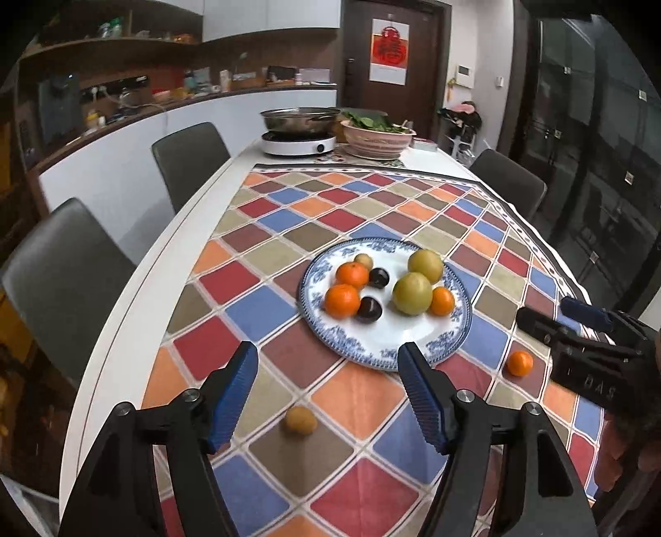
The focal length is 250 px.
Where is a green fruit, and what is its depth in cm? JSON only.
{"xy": [412, 291], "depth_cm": 27.1}
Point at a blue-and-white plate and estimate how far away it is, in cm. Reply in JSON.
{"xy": [372, 345], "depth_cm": 25.3}
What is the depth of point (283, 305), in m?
0.30
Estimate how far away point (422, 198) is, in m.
0.54
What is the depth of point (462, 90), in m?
1.55
